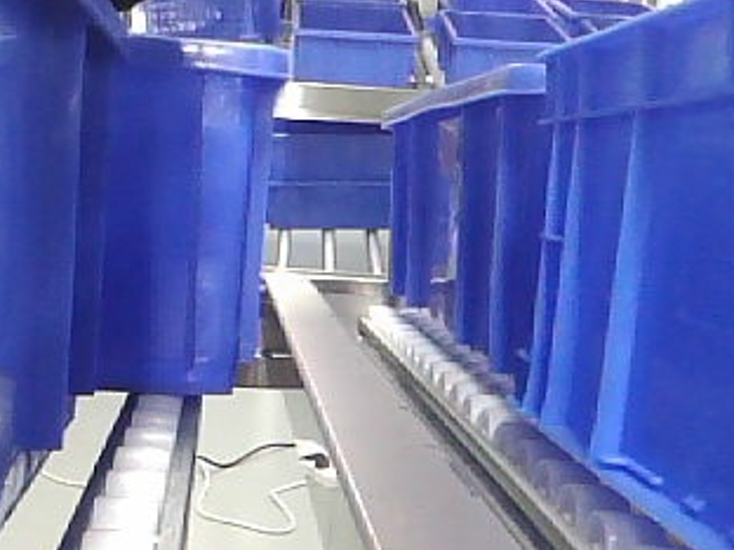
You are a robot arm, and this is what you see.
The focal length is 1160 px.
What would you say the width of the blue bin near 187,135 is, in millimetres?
77 mm wide.
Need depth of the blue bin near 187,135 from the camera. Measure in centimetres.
Approximately 55.1 cm.
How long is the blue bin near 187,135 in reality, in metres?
About 0.178 m.
